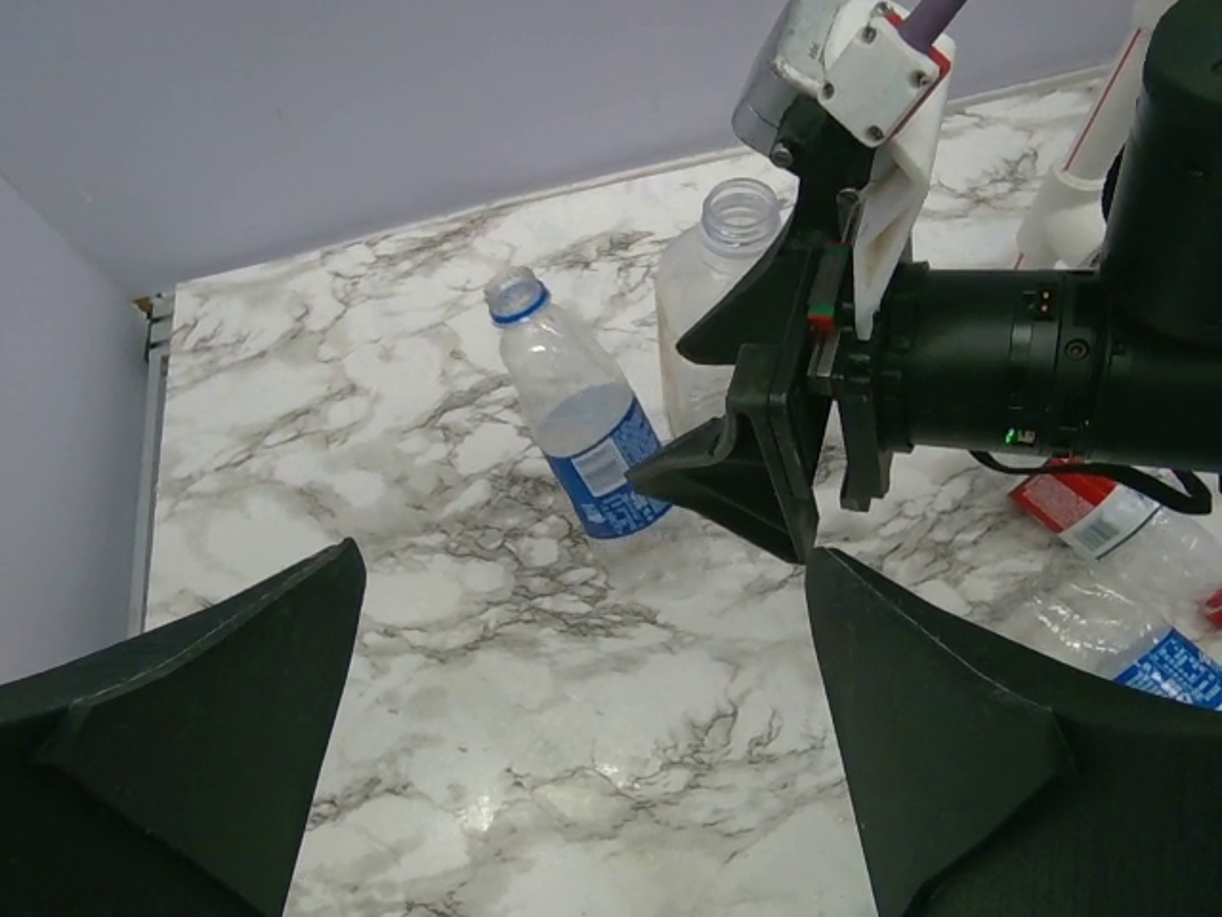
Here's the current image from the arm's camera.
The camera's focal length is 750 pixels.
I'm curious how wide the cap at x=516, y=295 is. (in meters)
0.03 m.
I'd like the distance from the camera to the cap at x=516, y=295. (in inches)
14 in.
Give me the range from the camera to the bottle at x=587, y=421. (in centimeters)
40 cm.
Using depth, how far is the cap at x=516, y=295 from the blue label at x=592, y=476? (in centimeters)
11 cm.
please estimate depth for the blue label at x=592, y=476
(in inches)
16 in.
